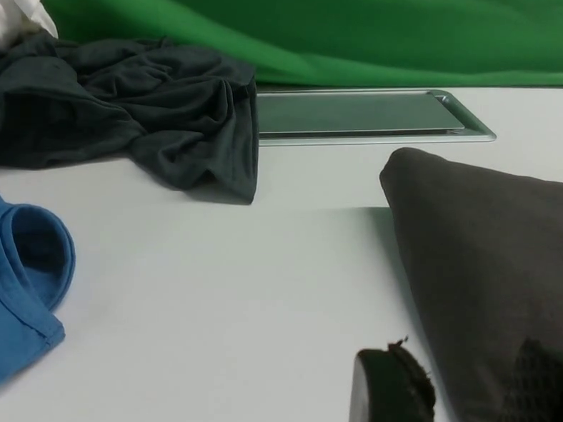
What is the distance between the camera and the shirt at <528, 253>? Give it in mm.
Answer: It's 371 millimetres away.
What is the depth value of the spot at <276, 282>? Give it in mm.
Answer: It's about 389 millimetres away.
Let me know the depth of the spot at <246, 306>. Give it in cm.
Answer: Depth: 36.7 centimetres.
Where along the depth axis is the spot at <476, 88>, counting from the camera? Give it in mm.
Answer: About 699 millimetres from the camera.
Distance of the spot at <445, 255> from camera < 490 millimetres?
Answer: Yes
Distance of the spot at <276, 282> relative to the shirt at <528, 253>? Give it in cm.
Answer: Estimated: 14.0 centimetres.
